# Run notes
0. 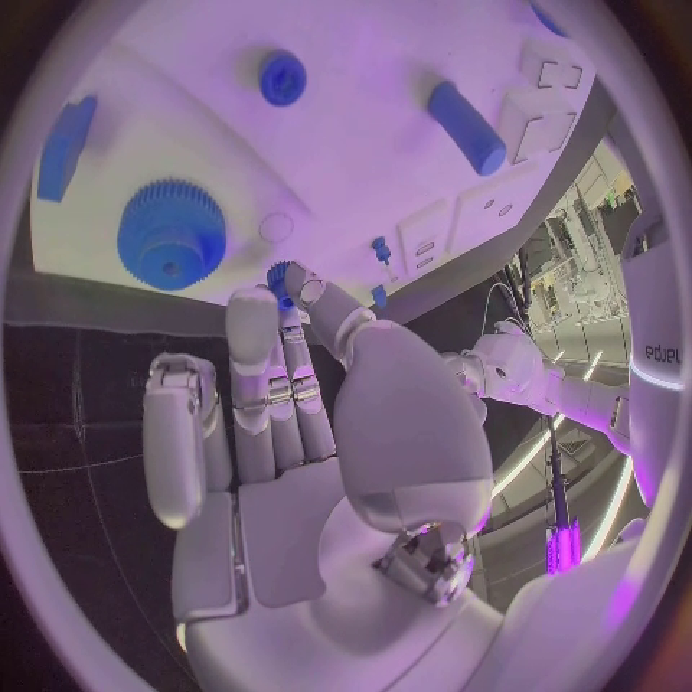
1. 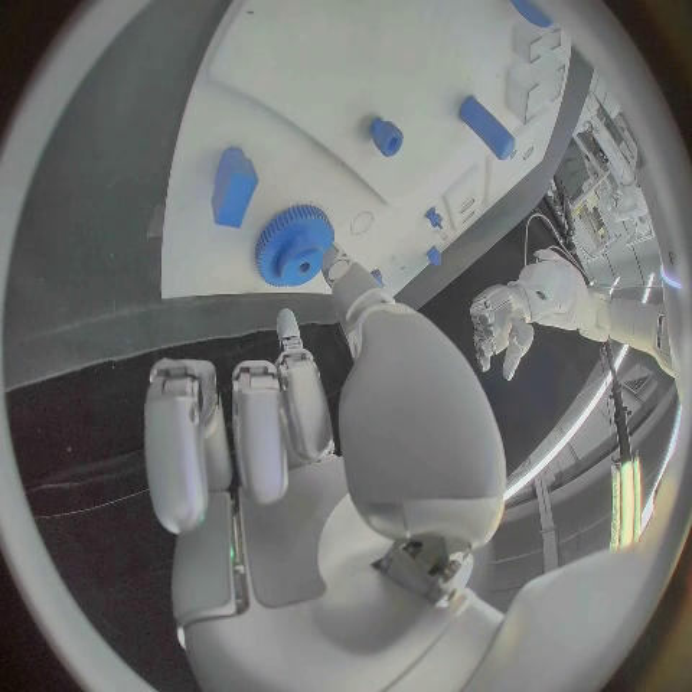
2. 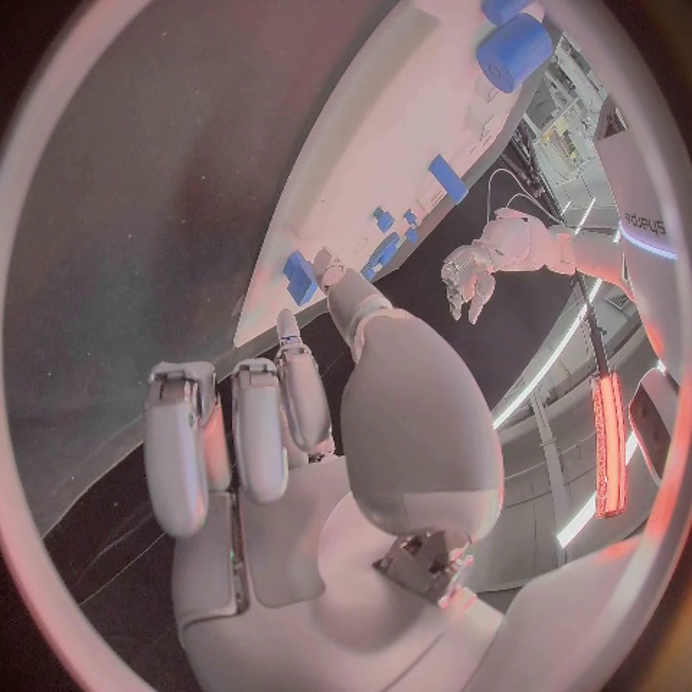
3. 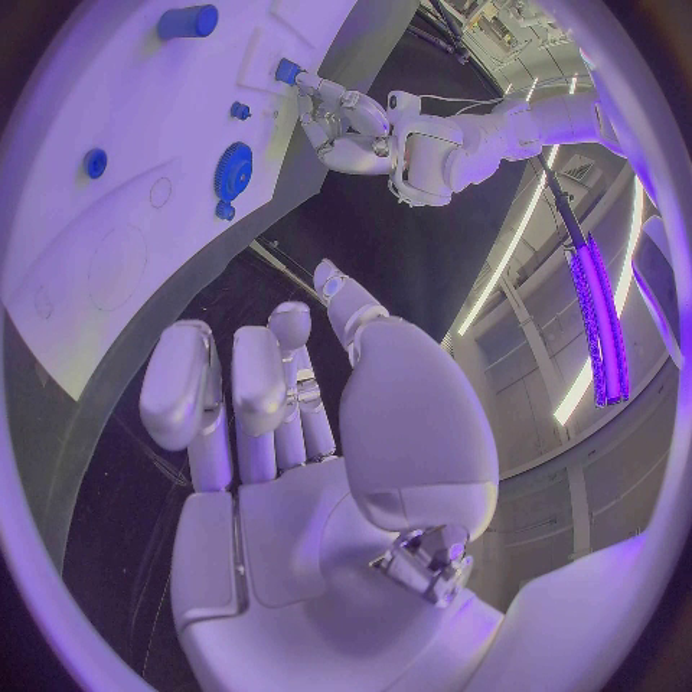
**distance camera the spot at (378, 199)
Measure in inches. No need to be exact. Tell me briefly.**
Somewhere near 35 inches.

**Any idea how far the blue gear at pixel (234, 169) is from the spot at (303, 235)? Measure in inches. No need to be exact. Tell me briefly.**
About 35 inches, straight-line.

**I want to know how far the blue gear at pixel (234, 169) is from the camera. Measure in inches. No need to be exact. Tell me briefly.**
Somewhere near 6 inches.

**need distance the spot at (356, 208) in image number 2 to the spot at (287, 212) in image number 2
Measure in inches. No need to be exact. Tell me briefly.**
Looks like 2 inches.

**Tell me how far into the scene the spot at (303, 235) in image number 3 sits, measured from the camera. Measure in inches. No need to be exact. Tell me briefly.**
I'd say 39 inches.

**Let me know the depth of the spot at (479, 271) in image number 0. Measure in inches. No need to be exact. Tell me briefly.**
That's 16 inches.

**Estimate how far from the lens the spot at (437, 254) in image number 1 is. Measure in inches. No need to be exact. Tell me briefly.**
Its depth is about 11 inches.

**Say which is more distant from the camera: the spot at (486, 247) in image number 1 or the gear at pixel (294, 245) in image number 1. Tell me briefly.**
It would be the spot at (486, 247) in image number 1.

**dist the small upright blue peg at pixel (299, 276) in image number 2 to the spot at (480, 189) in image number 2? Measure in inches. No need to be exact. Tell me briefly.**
40 inches

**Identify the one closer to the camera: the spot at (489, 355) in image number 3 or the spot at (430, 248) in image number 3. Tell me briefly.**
The spot at (430, 248) in image number 3 is closer.

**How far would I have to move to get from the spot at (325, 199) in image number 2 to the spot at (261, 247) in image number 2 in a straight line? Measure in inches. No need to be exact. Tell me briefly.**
Roughly 2 inches.

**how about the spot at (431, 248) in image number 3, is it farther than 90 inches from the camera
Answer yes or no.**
no

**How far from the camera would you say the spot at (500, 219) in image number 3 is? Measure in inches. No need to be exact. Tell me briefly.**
Close to 34 inches.

